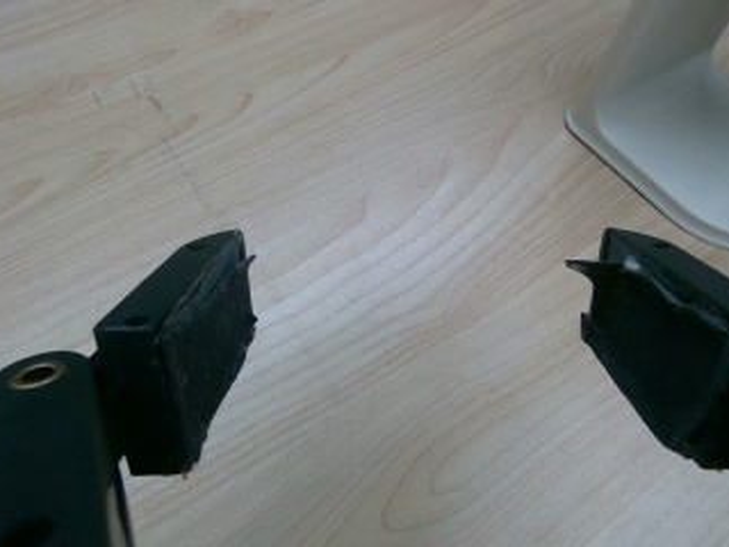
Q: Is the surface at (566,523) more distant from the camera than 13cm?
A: yes
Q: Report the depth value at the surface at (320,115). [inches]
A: ~11.1in
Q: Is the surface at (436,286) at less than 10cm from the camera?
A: no
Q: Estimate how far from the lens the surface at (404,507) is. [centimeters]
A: ~18.5cm
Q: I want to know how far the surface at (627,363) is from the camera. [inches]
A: ~3.6in
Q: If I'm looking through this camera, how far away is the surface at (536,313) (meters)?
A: ~0.224m
